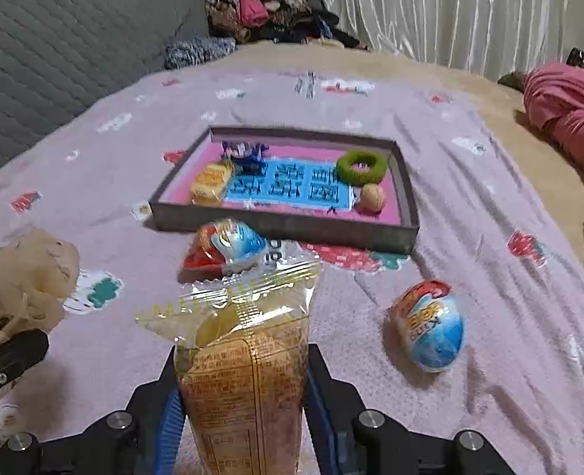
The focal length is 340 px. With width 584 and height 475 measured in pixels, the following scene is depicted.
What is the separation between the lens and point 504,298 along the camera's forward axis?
29.5cm

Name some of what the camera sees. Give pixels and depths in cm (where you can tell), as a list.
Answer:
- clear cake packet [244, 377]
- small tan ball [373, 198]: 39.3 cm
- green ring [360, 167]
- blue wrapper [244, 154]: 46.5 cm
- yellow wrapped snack [213, 181]: 41.1 cm

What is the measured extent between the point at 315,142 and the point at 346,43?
1.89 meters

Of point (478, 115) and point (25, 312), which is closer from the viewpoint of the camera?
point (25, 312)

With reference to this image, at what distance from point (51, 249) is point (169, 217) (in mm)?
253

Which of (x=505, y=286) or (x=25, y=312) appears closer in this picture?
(x=25, y=312)

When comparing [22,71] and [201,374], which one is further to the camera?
[22,71]

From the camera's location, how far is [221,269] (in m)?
0.30

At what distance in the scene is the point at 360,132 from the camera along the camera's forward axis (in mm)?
582

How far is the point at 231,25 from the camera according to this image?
1552mm

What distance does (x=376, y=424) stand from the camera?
0.236 ft

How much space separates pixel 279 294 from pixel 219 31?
1907 millimetres

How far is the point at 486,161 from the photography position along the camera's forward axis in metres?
0.55

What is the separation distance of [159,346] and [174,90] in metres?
0.74

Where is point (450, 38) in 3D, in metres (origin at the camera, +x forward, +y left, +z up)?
(2.128, -1.282, 1.552)

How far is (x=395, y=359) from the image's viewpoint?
24.1 cm

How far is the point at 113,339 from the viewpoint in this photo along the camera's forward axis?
246mm

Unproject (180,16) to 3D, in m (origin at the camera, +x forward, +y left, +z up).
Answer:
(1.275, 0.466, 1.031)
